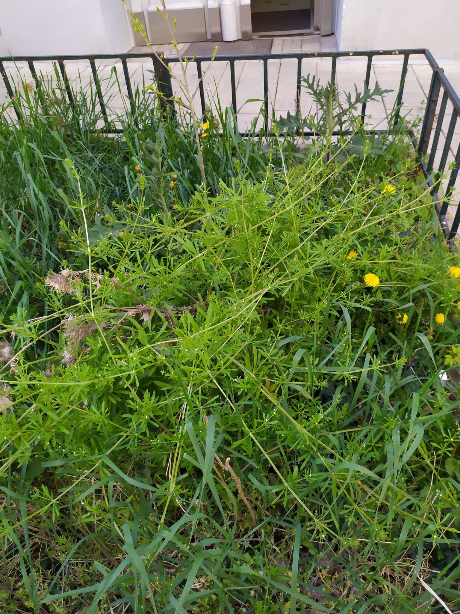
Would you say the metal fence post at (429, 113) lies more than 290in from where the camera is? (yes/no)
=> no
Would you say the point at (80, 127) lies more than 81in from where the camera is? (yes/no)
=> yes
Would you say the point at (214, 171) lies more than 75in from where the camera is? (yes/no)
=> yes
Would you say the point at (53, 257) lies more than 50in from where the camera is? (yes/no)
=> yes
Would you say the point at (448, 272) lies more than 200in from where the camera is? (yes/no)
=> no
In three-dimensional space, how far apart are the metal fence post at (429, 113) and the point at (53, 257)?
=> 193.0cm
